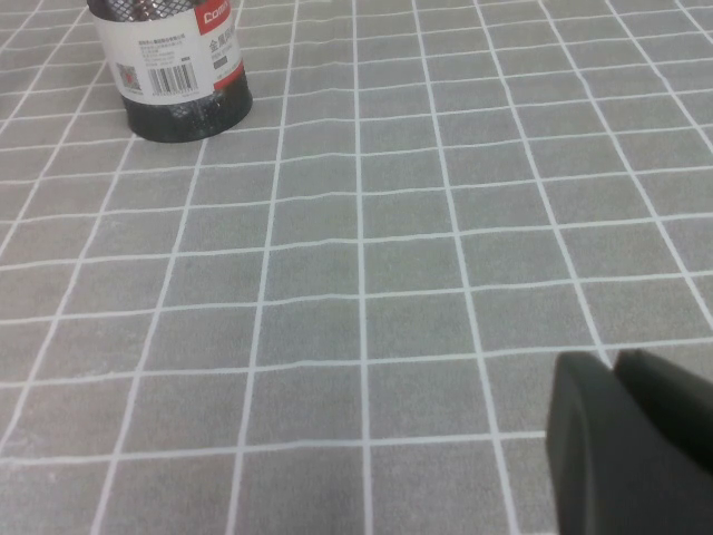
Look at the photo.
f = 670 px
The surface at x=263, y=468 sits 25 centimeters from the camera.
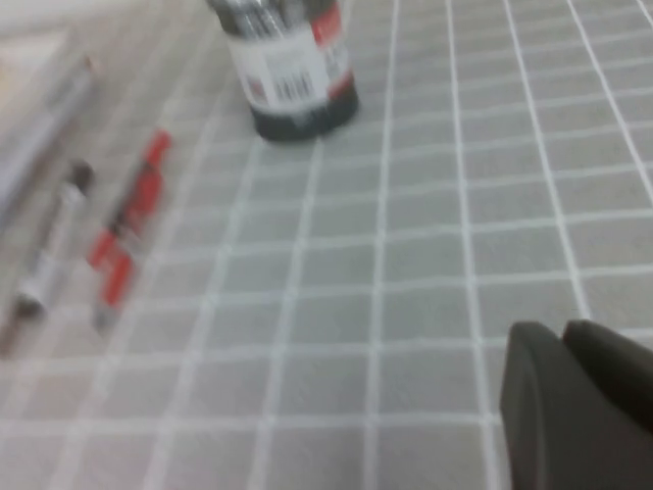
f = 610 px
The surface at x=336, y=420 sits 27 centimeters from the camera.
